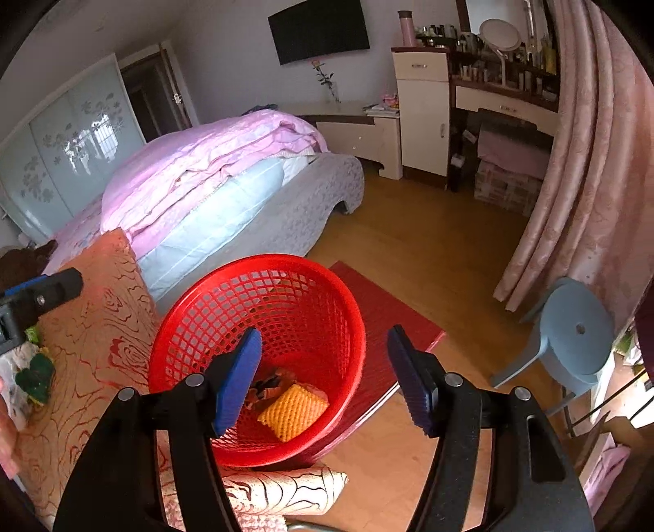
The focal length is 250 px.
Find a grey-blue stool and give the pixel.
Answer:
(576, 332)

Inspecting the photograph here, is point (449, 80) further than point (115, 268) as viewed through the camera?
Yes

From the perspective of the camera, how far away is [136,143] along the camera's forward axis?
239.3 centimetres

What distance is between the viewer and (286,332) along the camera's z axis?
329 millimetres

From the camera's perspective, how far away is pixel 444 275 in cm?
86.9

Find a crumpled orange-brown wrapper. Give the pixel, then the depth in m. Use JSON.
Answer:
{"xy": [268, 387], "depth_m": 0.281}

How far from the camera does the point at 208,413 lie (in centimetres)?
6.2

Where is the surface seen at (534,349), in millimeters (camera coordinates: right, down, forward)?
(483, 183, 408)

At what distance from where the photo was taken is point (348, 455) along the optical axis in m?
0.53

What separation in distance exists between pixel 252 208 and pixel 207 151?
26.1cm

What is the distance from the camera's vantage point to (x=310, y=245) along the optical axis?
1.03 metres

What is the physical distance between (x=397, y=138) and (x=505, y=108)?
633 millimetres

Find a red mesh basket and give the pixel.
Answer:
(319, 298)

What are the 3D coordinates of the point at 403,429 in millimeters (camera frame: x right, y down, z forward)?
(210, 426, 549)

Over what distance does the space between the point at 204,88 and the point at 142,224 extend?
11.299 feet

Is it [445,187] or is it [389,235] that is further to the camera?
[445,187]

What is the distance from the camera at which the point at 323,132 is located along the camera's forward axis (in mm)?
1488

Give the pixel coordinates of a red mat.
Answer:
(392, 319)

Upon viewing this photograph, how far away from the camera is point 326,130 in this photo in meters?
1.46

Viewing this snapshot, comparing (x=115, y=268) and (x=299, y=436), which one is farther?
(x=115, y=268)

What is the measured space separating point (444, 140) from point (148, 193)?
1.29m
